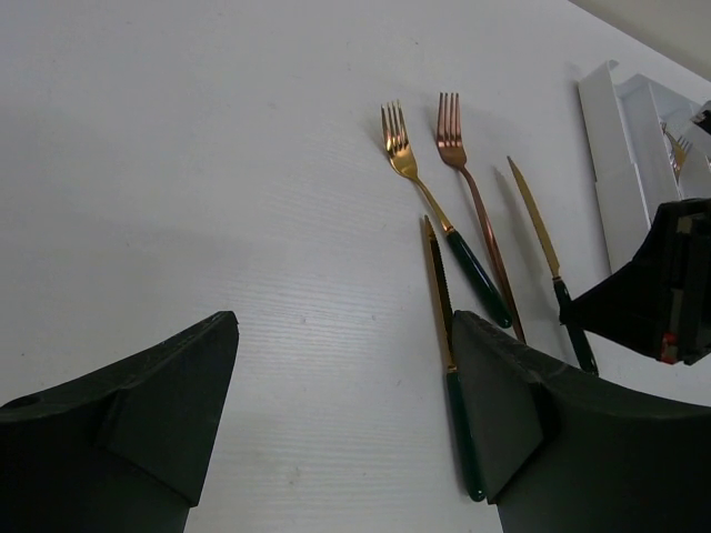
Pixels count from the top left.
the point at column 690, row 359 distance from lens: 261 mm
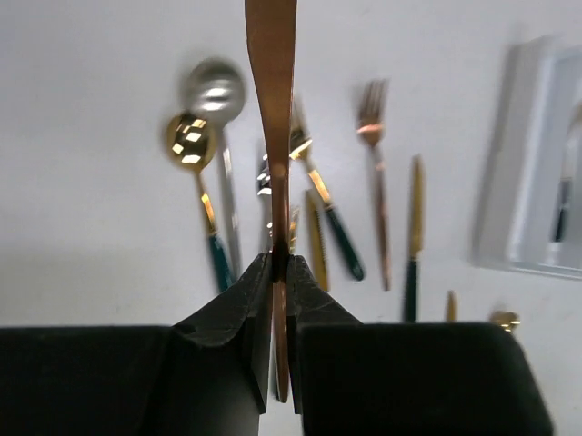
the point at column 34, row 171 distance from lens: 253 mm
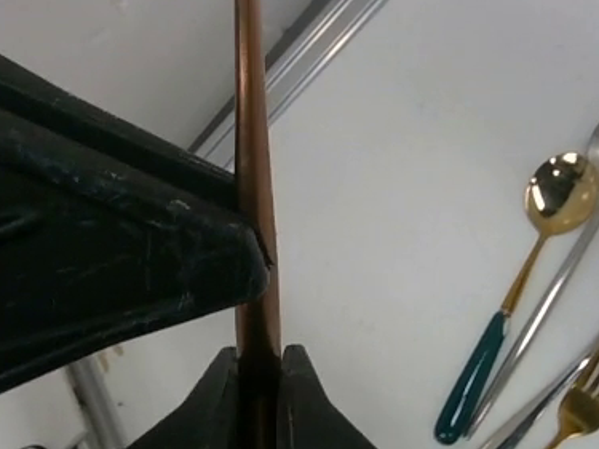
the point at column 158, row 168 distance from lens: 109 mm
